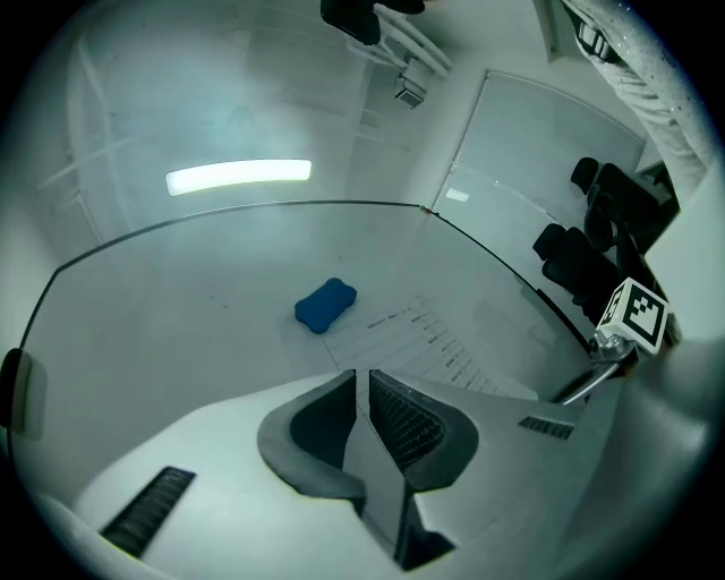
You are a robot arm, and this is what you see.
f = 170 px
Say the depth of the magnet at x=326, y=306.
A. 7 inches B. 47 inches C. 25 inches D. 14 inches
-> A.
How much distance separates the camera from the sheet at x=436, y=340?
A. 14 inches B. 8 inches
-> B.
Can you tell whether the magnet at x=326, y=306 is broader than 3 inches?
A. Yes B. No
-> B.
